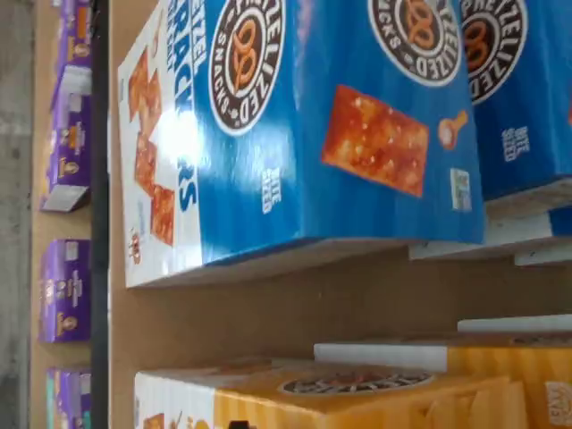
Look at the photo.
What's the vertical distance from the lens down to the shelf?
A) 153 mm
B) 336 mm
B) 336 mm
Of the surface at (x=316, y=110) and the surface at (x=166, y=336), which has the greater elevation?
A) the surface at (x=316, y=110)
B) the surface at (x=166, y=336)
A) the surface at (x=316, y=110)
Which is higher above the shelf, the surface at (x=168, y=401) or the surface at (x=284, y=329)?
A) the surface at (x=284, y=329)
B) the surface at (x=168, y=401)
B) the surface at (x=168, y=401)
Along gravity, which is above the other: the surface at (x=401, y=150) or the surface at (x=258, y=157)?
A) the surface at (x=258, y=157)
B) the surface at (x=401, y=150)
B) the surface at (x=401, y=150)
